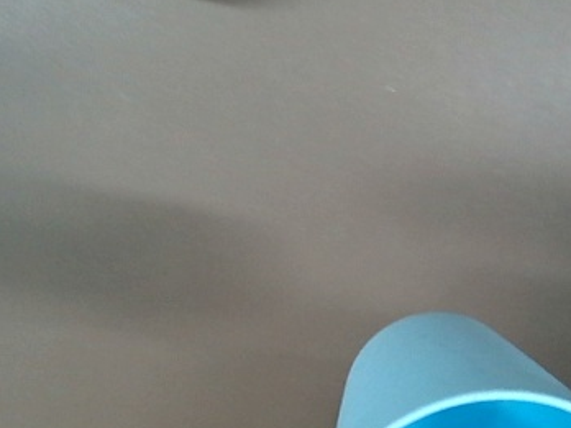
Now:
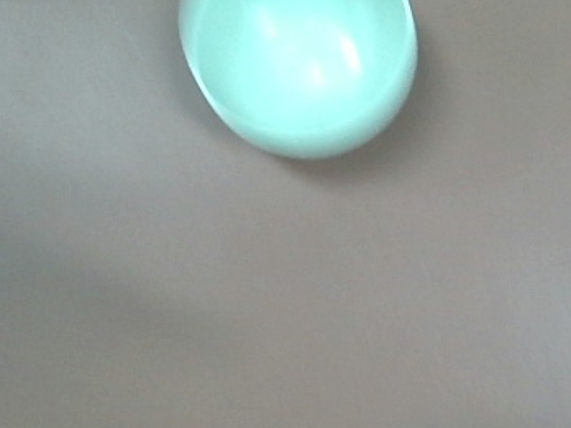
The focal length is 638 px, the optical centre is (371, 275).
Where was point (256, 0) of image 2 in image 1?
out of view
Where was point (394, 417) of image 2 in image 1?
[391, 271]
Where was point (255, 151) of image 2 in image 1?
out of view
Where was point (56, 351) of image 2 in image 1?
out of view
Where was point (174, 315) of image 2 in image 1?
[115, 218]
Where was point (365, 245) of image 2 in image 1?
[315, 84]
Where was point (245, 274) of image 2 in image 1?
[183, 151]
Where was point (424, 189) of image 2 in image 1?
out of view
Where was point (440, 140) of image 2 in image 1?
out of view
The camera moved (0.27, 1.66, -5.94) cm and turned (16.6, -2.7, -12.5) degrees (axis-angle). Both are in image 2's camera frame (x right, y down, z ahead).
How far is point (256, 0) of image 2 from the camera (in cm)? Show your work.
Match in image 1: out of view, so can't triangulate
Estimated depth ≈ 40.5 cm
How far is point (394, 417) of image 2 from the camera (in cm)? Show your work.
Match in image 1: (391, 271)
Lens distortion: small
Without the rotation = (391, 271) rotated by (-16.6, 2.7, 12.5) degrees = (402, 468)
Shift in y = 468 - 417 = 51 px
Pixels from centre = 468 - 275 = 193 px
Depth = (focal length × move down - pixels from centre × move ahead) / shift = (638 × 1.66 - 193 × (-5.94)) / 51 = (1059.08 - (-1146.42)) / 51 = 2205.5 / 51 = 43.2 cm
